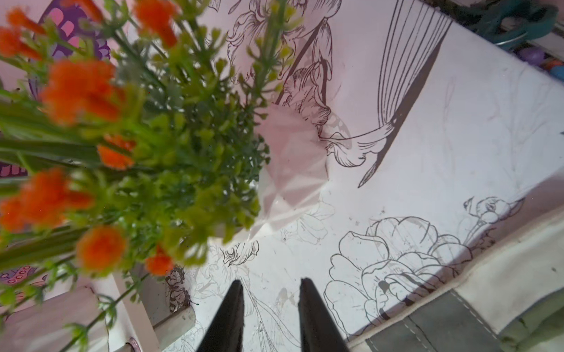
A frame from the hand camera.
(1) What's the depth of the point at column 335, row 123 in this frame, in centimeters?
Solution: 17.8 cm
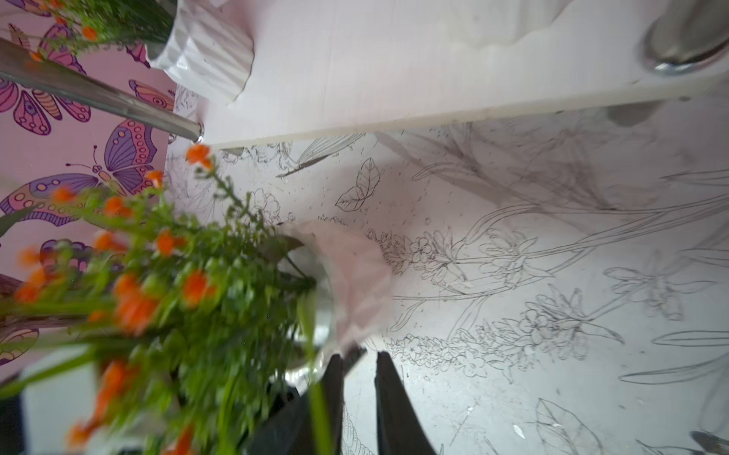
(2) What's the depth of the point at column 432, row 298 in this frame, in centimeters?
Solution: 23.4 cm
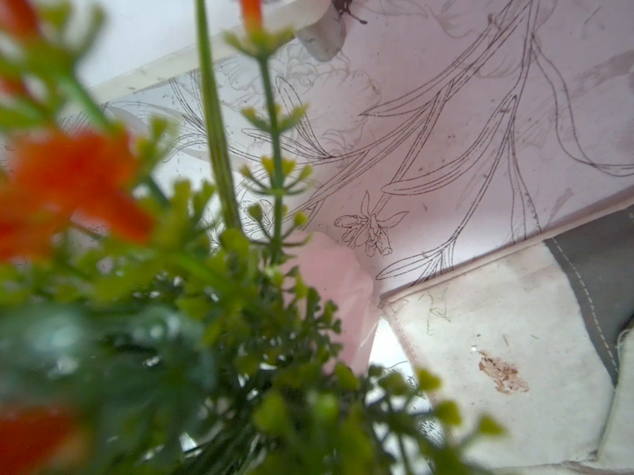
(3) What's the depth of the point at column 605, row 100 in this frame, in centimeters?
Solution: 11.9 cm
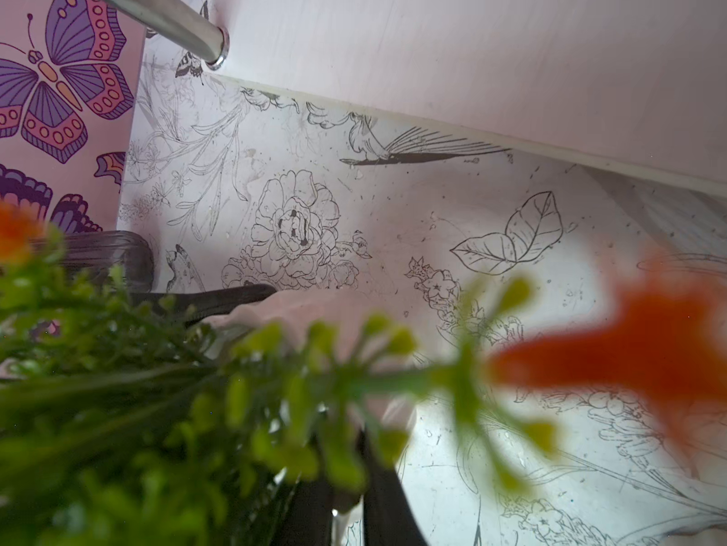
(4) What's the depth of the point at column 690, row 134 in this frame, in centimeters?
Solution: 11.4 cm
